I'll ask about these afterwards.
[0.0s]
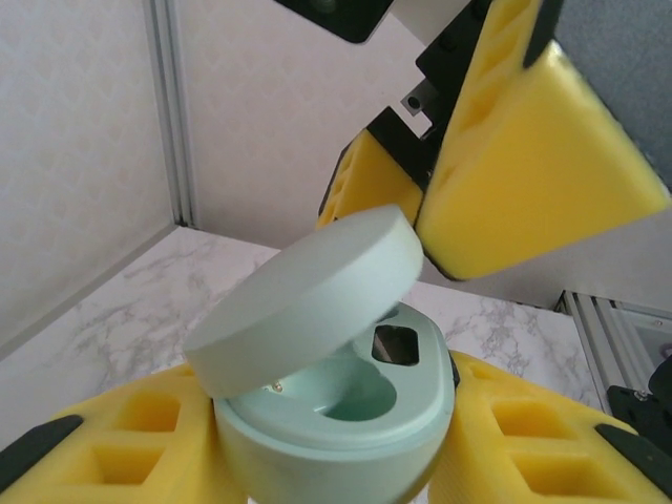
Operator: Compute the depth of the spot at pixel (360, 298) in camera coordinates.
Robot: About 6.3 cm.
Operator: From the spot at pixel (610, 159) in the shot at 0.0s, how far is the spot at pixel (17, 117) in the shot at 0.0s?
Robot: About 60.1 cm.
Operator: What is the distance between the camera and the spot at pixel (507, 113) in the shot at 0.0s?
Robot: About 6.7 cm.
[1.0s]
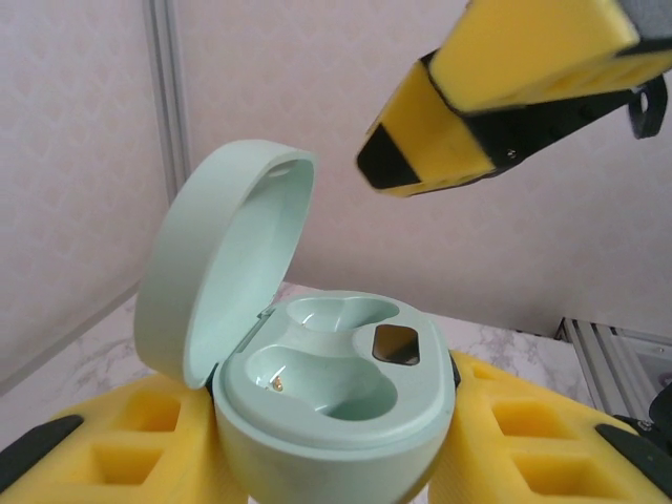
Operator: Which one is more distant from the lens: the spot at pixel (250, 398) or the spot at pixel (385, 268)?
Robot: The spot at pixel (385, 268).
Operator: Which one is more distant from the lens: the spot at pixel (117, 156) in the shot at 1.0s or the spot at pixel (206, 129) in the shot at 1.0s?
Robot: The spot at pixel (206, 129) in the shot at 1.0s.
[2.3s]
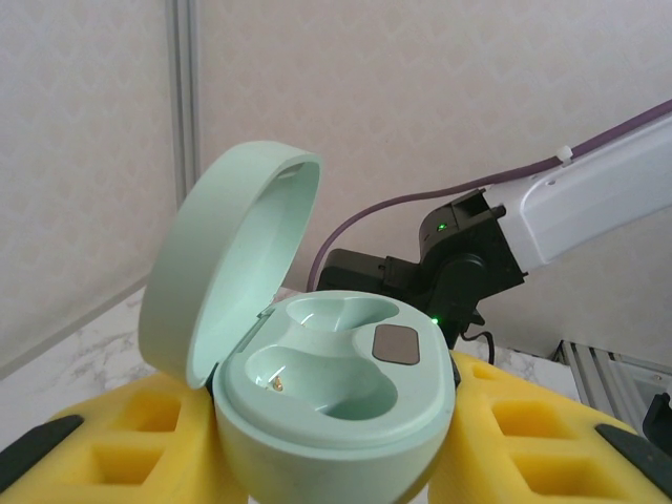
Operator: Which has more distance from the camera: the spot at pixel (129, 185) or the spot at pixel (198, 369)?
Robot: The spot at pixel (129, 185).
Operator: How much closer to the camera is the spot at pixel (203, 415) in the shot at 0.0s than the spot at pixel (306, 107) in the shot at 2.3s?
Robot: 62.3 cm.
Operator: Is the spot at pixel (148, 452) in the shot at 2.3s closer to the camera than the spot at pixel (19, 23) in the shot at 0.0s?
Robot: Yes.
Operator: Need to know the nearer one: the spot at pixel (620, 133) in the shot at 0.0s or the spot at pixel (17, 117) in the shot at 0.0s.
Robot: The spot at pixel (620, 133) in the shot at 0.0s.
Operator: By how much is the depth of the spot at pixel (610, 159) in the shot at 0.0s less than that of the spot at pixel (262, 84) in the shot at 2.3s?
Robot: 63.0 cm.
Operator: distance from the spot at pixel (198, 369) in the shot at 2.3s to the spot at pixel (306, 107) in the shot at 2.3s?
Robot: About 67.1 cm.
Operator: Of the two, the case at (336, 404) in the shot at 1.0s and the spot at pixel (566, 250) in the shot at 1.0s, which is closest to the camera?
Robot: The case at (336, 404) in the shot at 1.0s.
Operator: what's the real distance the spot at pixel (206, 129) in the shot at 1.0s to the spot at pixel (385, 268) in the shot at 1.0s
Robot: About 41.2 cm.
